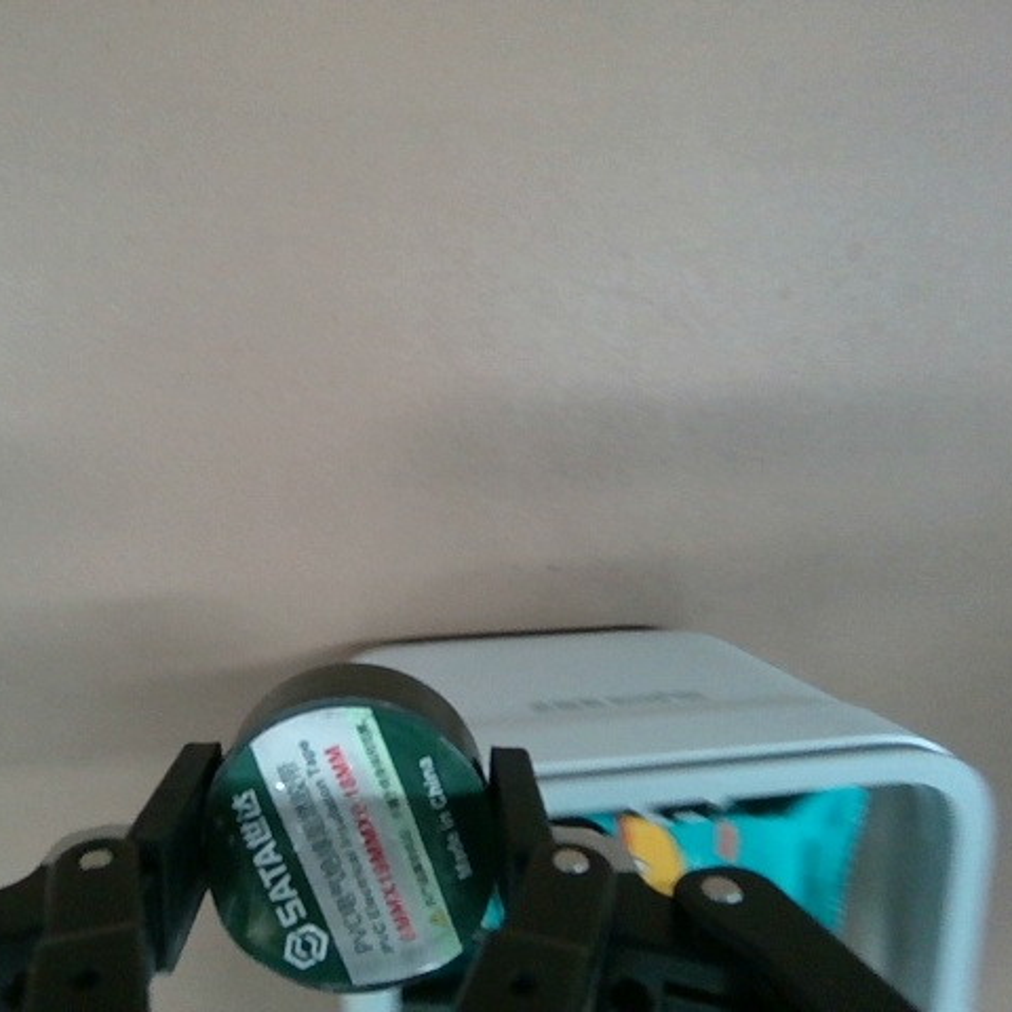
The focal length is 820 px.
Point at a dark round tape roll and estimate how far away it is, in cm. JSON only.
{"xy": [348, 812], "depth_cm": 13.4}
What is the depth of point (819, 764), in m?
0.18
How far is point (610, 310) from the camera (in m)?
0.28
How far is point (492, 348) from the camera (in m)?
0.28
